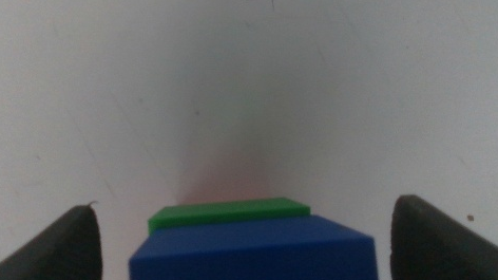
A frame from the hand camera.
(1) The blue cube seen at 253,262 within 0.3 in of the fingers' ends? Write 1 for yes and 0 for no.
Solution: 0
